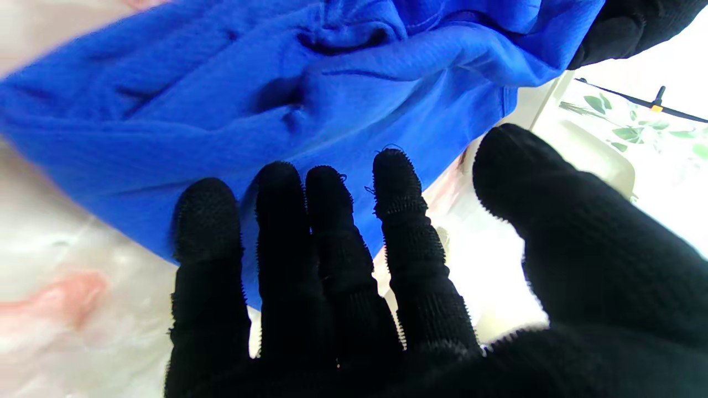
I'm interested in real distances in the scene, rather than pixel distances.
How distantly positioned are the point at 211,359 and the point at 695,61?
1410mm

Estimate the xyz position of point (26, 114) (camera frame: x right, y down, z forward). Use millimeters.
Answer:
(-73, -19, 66)

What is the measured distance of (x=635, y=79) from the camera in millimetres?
992

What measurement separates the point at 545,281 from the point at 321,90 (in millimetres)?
87

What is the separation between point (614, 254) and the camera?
0.052m

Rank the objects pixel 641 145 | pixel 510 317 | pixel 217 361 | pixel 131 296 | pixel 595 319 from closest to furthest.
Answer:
pixel 595 319
pixel 217 361
pixel 131 296
pixel 510 317
pixel 641 145

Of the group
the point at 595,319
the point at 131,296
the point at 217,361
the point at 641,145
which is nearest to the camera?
the point at 595,319

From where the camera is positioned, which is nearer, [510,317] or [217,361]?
[217,361]

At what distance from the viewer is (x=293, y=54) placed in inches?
4.14

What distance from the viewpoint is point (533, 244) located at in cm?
6.6

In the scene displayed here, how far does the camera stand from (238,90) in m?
0.102

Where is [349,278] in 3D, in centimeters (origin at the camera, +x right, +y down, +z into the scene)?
(-0.2, 2.6, 9.6)

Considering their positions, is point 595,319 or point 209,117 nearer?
point 595,319

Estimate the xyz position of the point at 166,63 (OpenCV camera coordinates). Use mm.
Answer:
(-54, -39, 86)

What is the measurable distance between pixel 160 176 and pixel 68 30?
0.039 m

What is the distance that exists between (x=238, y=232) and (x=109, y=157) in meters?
0.040

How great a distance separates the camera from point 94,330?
11.0 centimetres

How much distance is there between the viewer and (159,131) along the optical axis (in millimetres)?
80

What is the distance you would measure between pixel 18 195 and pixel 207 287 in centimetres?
5.1

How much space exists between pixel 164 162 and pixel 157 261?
54 millimetres

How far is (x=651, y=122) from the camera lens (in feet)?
2.903

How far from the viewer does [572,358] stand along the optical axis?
1.78 inches
